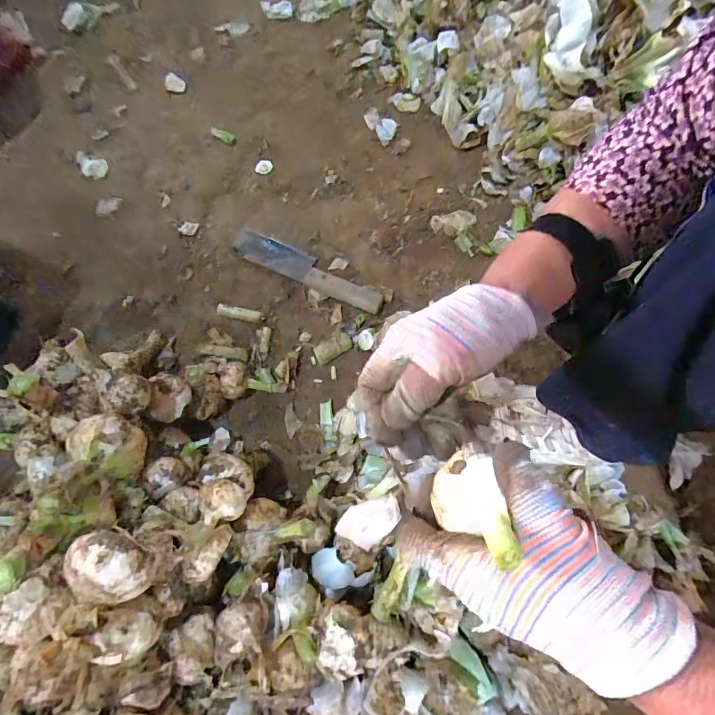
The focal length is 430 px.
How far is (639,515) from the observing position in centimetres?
47.0

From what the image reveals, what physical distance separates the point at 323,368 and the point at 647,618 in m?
0.42

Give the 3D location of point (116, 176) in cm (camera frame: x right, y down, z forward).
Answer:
(-36.8, -27.5, 64.9)

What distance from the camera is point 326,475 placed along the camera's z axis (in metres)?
0.51

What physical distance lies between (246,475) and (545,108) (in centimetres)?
66.5

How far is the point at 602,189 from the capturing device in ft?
1.01

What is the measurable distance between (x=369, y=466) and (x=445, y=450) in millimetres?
209

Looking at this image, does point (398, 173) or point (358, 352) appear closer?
point (358, 352)

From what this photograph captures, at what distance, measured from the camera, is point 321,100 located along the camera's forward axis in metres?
0.73

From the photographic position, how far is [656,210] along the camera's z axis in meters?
0.30

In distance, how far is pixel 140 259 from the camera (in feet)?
2.07

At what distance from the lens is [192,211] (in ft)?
2.07

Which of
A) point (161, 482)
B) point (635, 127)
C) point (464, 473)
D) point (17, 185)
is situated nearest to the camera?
point (464, 473)

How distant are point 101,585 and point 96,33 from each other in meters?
0.90

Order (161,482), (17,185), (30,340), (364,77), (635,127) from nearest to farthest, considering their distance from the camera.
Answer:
(635,127) → (161,482) → (30,340) → (17,185) → (364,77)

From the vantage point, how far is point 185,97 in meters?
0.71

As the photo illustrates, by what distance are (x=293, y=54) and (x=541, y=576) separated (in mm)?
888

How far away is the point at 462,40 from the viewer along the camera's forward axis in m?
0.73

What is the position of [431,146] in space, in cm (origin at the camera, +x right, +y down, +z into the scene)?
(12.0, -34.4, 69.7)

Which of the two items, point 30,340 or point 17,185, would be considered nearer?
point 30,340

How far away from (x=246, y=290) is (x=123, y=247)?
208mm

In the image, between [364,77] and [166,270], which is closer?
[166,270]

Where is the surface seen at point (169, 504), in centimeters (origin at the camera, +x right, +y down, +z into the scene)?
(-18.3, 14.3, 41.6)
